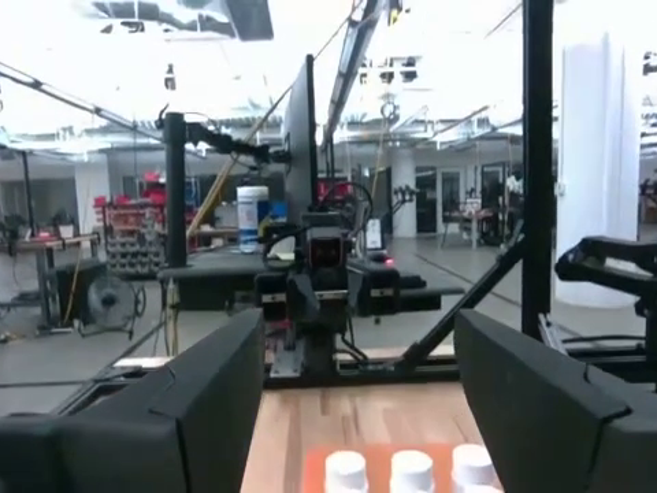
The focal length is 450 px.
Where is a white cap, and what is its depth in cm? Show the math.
Location: (346, 463)
Endpoints: (326, 471), (366, 471)
Size in the image = 366 − 326 = 40 px
Actual size ≈ 3.5 cm
Distance from the camera = focal length × actual size ÷ size in the image = 450 × 3.5 ÷ 40 = 39.4 cm
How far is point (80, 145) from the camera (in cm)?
463.8
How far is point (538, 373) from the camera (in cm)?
7.2
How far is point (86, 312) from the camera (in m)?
3.735
